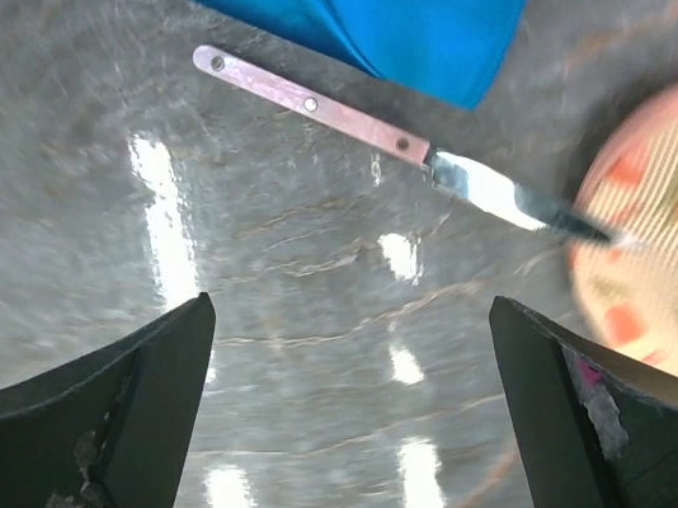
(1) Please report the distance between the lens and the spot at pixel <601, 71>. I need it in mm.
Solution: 237
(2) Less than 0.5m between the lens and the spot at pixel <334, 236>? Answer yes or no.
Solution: Yes.
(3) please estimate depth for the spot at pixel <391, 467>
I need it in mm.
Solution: 298
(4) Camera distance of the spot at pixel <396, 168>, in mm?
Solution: 248
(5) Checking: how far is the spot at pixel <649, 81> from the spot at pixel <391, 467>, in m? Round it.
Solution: 0.25
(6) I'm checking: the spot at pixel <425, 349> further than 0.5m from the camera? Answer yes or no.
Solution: No.
